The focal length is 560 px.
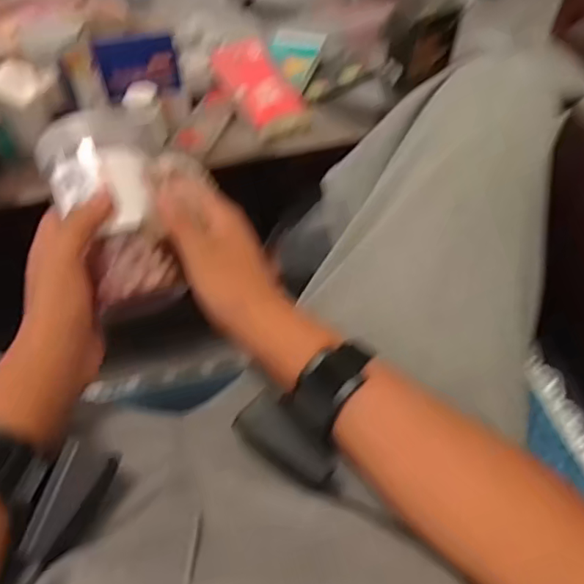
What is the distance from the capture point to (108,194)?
0.405m

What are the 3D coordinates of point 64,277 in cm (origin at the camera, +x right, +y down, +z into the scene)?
(-15.3, -1.0, 37.5)

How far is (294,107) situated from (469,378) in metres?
0.479

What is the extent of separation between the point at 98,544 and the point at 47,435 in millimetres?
73

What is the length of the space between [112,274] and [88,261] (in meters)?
0.019

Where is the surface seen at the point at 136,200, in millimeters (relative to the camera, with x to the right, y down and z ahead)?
(-117, -69, 419)

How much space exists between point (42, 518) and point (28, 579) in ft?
0.107

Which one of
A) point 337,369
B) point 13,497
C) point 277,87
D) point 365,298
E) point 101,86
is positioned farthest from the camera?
point 277,87

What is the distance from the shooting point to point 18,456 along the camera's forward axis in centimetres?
33.0

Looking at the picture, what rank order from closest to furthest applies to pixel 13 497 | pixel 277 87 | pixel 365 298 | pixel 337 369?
pixel 13 497 → pixel 337 369 → pixel 365 298 → pixel 277 87

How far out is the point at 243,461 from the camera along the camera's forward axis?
0.385 meters

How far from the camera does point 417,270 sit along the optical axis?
1.397ft

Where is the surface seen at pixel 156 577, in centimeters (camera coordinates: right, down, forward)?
(-7.1, 14.9, 29.2)

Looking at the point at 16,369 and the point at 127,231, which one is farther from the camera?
the point at 127,231

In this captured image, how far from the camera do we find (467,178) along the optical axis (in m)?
0.438

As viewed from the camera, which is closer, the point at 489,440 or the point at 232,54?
the point at 489,440

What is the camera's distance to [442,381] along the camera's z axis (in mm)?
417

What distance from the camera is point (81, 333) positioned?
376 mm

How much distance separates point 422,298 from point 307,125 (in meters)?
0.392

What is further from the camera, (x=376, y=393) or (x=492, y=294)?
(x=492, y=294)

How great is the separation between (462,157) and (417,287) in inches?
4.42

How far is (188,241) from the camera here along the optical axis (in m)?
0.404

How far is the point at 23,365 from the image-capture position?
0.349 metres
